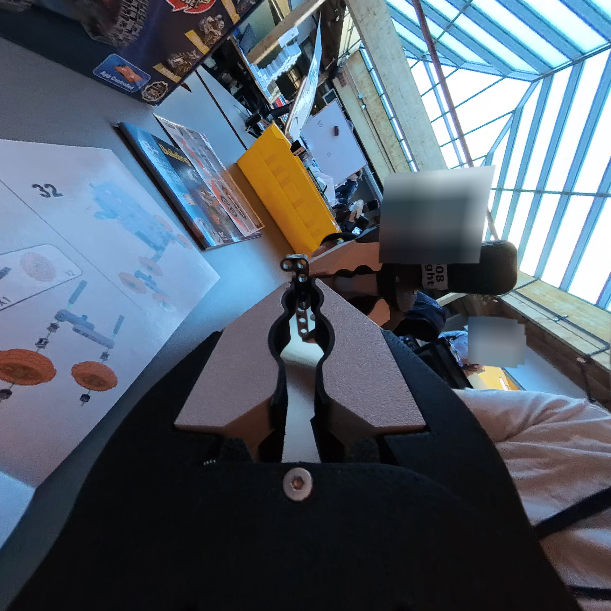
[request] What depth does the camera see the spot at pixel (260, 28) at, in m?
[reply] 4.843 m or so.
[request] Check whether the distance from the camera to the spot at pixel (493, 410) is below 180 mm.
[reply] No.
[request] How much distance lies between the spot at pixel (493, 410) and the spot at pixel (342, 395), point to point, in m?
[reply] They're about 0.440 m apart.
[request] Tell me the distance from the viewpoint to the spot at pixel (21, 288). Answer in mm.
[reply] I'd say 100 mm.
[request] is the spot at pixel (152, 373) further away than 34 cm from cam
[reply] No.
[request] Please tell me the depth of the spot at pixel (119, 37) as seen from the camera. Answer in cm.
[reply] Close to 20.0 cm.
